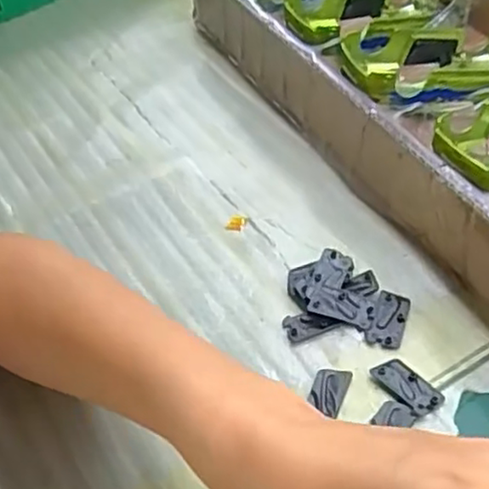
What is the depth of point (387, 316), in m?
0.341
